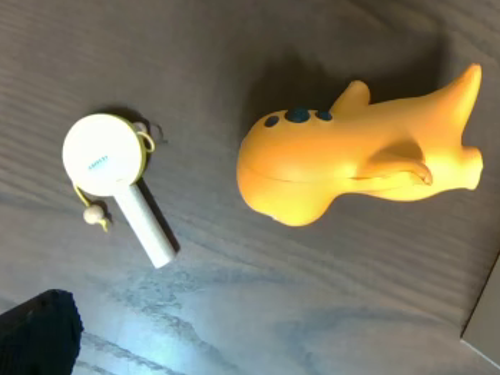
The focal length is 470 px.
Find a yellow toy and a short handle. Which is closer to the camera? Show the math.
Yellow toy: at (381, 151), depth ~ 24.8 cm
Short handle: at (131, 199), depth ~ 28.5 cm
Compare the depths: 24.8 < 28.5
Closer to the camera: yellow toy
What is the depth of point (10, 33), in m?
0.29
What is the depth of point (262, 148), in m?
0.25
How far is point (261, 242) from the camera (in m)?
0.30
